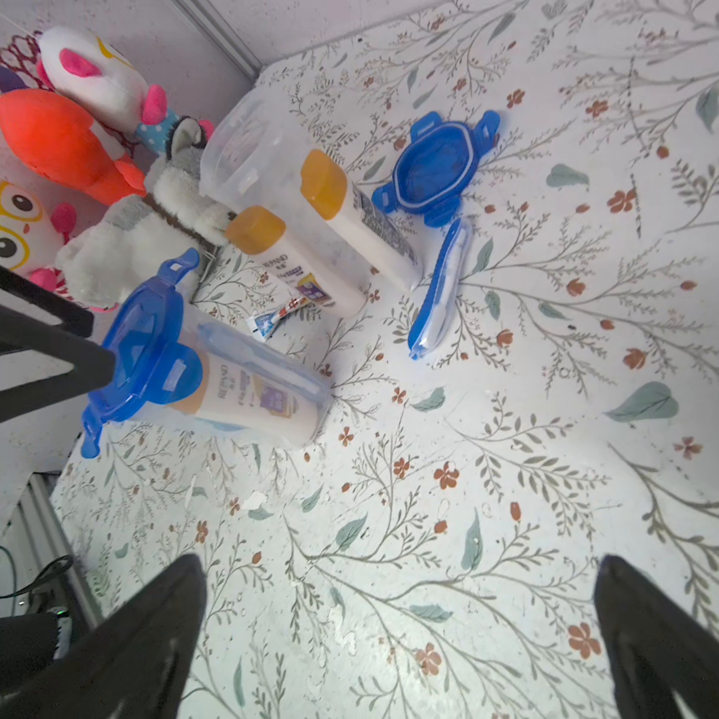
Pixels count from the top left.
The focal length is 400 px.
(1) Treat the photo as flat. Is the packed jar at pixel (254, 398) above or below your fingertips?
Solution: above
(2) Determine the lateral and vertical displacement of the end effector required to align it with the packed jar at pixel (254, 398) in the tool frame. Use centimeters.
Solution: left 10.3 cm, then down 6.3 cm
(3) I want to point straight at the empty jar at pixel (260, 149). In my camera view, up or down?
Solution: up
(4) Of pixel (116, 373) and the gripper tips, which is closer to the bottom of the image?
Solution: the gripper tips
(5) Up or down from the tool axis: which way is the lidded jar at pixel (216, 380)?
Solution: down
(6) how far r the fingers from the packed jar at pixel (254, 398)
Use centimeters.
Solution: 21.0 cm
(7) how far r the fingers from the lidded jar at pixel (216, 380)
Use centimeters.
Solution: 20.0 cm
